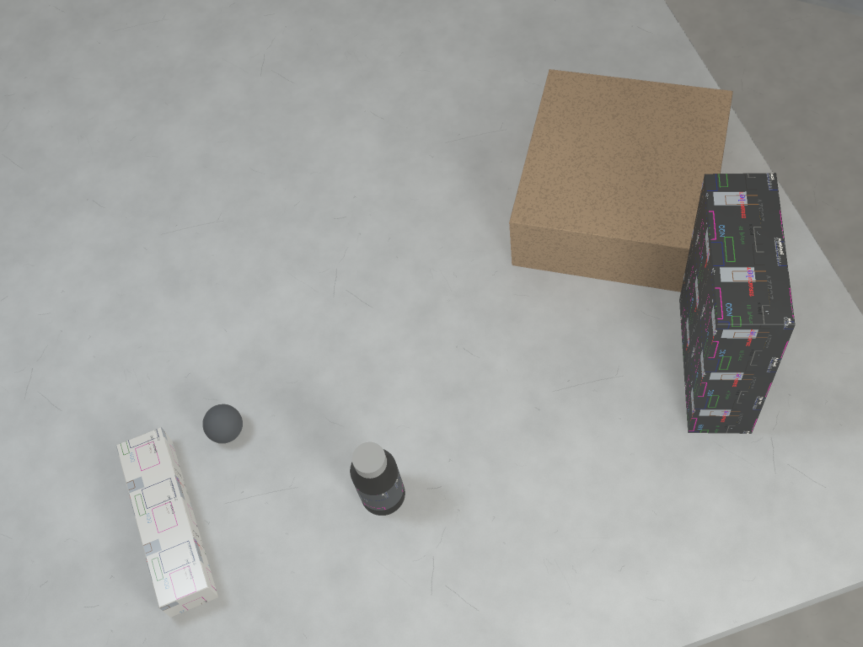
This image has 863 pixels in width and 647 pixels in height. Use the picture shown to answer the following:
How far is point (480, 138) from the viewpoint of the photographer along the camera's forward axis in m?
1.246

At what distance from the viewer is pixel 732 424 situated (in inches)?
40.01

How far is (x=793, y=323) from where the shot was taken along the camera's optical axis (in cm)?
84.7

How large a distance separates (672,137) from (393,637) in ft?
1.895

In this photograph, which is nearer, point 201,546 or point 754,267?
point 754,267

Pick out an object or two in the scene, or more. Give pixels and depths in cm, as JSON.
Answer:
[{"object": "box", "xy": [734, 302], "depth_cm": 86.1}]

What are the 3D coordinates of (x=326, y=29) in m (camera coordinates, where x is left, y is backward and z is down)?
(0.134, -1.358, -0.374)

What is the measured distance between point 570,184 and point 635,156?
76 mm

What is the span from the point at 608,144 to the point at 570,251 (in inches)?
4.80

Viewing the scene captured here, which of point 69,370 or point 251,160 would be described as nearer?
point 69,370

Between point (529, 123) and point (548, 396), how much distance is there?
13.95 inches

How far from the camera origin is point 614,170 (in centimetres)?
110.2

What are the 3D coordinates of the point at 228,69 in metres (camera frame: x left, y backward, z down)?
(0.255, -1.341, -0.319)

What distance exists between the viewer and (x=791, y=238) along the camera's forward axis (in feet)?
3.732

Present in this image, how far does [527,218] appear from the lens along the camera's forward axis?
1.083 metres

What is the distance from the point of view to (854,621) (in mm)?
1781

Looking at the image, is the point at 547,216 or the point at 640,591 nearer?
the point at 640,591

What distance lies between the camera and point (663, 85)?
115.1 centimetres
